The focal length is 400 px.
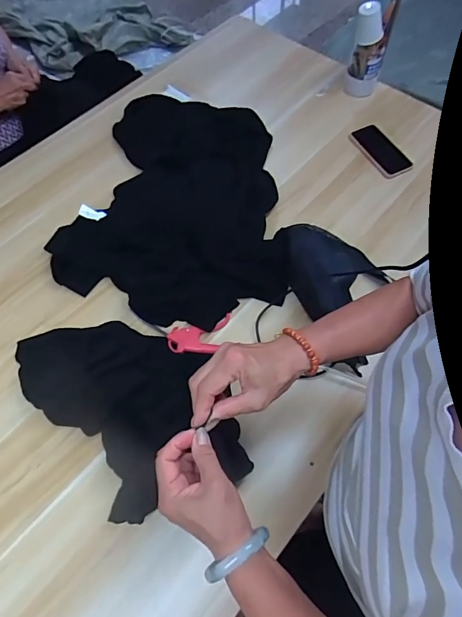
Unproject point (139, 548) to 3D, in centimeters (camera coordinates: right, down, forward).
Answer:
(-13.7, 35.7, 60.1)

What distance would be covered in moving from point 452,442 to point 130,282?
2.115 feet

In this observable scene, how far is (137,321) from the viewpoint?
2.539ft

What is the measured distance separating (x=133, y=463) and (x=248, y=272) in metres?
0.389

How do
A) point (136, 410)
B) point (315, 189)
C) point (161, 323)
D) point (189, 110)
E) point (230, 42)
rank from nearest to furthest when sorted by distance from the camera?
point (136, 410)
point (161, 323)
point (315, 189)
point (189, 110)
point (230, 42)

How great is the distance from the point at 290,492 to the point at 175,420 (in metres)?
0.217

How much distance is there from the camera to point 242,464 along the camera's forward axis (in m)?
0.568

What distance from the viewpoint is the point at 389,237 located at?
849mm

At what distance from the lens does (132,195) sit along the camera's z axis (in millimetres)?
893

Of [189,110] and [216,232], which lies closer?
[216,232]

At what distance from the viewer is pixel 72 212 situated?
0.911 meters

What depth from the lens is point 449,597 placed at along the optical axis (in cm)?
22.1

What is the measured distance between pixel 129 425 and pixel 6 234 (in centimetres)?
53.6

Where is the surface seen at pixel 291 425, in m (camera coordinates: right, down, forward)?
(0.104, 0.200, 0.691)

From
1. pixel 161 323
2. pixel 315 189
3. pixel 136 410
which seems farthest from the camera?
pixel 315 189

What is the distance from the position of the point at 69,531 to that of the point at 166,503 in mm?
339

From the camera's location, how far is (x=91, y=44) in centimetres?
236.2

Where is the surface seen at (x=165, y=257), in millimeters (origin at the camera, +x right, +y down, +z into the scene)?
(-131, -101, 800)

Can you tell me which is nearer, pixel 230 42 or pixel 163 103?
pixel 163 103

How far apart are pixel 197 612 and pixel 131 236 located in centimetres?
65.4

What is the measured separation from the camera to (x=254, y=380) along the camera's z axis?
1.318 ft

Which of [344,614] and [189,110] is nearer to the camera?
[344,614]

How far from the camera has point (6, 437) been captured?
67.3 cm
